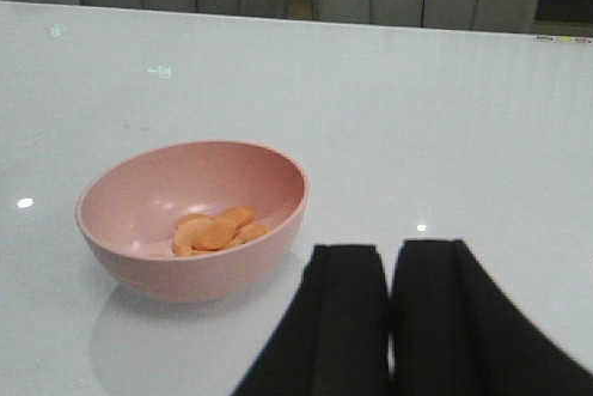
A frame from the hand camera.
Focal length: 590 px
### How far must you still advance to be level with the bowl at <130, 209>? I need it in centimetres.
23 centimetres.

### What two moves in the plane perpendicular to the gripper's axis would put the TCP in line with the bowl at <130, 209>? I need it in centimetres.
16 centimetres left and 11 centimetres down.

